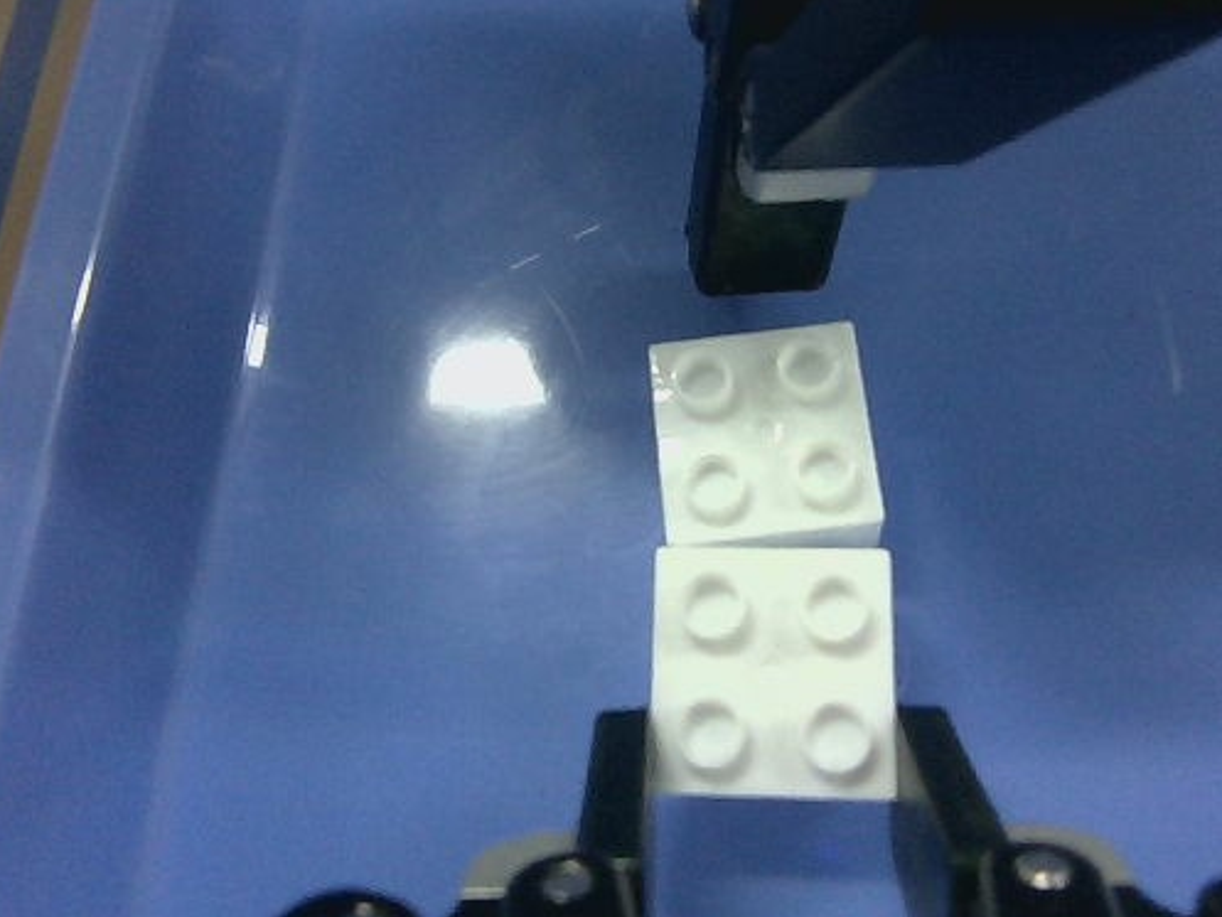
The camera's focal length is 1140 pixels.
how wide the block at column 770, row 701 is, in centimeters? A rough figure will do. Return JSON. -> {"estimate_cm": 3}
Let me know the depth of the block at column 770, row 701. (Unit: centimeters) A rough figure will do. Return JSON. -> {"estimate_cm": 15}
